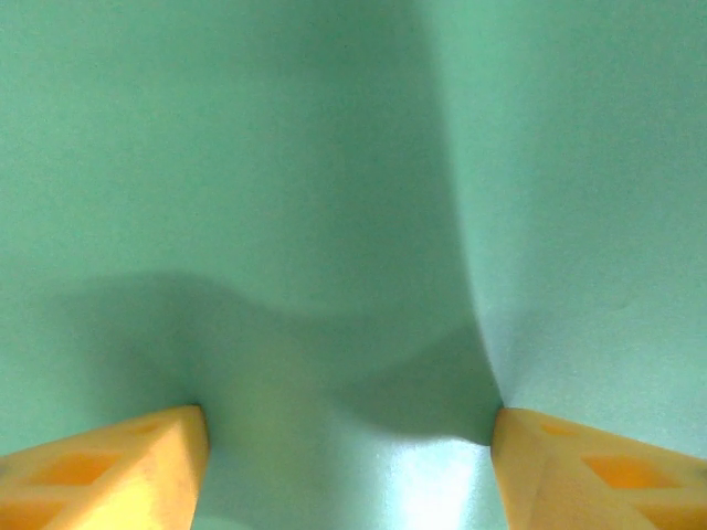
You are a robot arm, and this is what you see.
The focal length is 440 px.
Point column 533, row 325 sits 8.2 centimetres from the camera.
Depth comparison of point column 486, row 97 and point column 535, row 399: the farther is point column 535, row 399.
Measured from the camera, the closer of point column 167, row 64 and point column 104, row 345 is point column 167, row 64.
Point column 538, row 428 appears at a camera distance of 7.9 centimetres.
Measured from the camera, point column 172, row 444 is 7.7 centimetres away.
